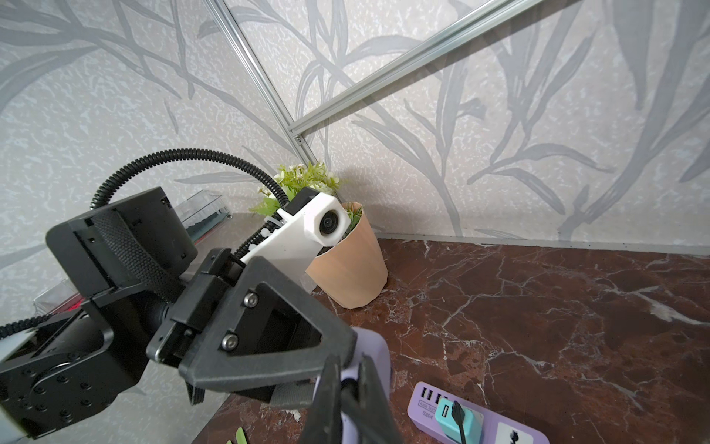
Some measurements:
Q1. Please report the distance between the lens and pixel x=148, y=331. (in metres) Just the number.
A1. 0.201

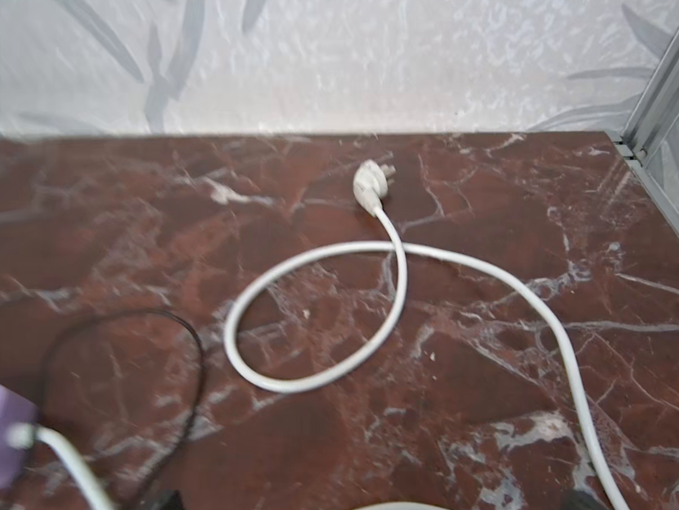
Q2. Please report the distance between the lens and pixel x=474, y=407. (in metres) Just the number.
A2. 0.242

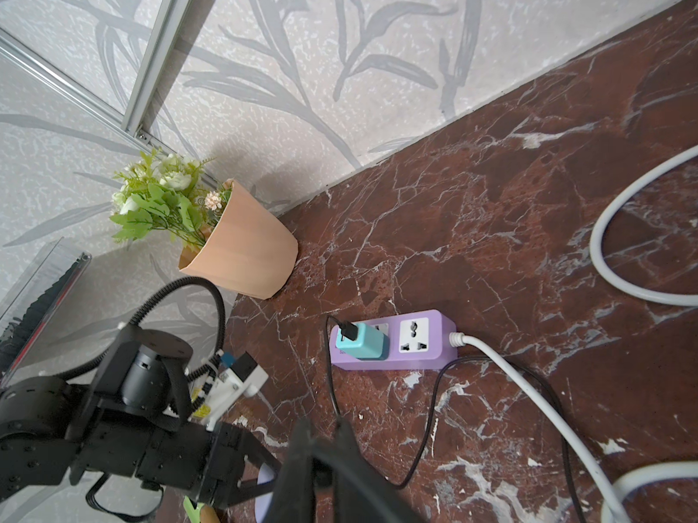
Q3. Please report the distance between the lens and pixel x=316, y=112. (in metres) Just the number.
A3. 0.557

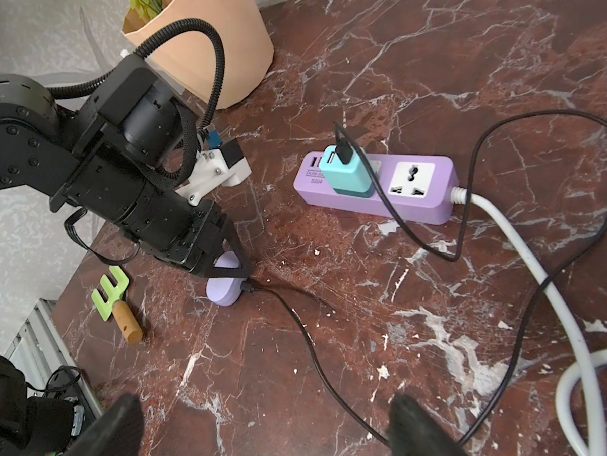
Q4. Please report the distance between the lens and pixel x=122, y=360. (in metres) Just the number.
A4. 0.449

